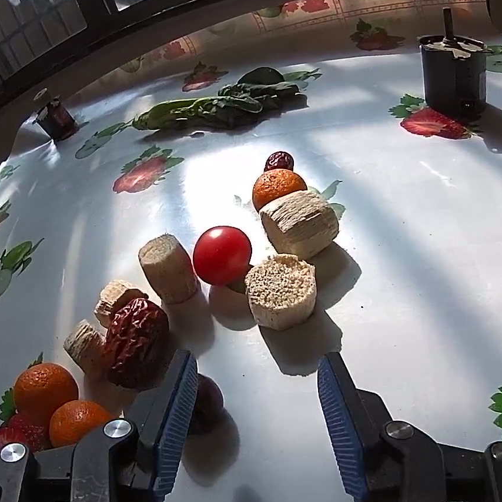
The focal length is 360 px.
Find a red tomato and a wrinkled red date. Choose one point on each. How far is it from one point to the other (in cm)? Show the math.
Red tomato: pixel (223, 251), depth ≈ 18.0 cm
Wrinkled red date: pixel (137, 333), depth ≈ 15.9 cm
Difference across the image ≈ 5.4 cm
Depth difference = 18.0 − 15.9 = 2.1 cm
Total distance = √(difference across the image² + depth difference²) = √(5.4² + 2.1²) = 5.8 cm
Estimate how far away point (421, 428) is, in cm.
11.5
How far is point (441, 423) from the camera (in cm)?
11.3
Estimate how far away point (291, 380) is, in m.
0.146
